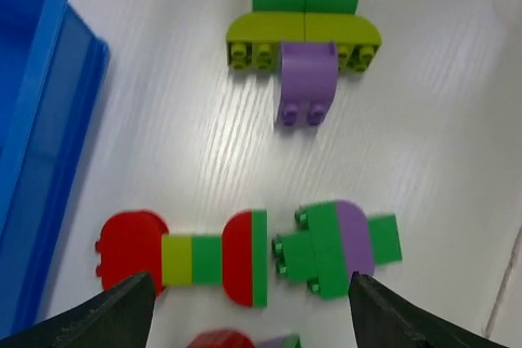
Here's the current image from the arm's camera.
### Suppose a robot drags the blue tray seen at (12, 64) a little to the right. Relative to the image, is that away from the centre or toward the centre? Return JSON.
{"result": "toward the centre"}

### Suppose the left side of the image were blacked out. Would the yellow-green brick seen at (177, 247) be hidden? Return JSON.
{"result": "yes"}

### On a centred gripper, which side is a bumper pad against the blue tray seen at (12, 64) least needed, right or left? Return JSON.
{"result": "right"}

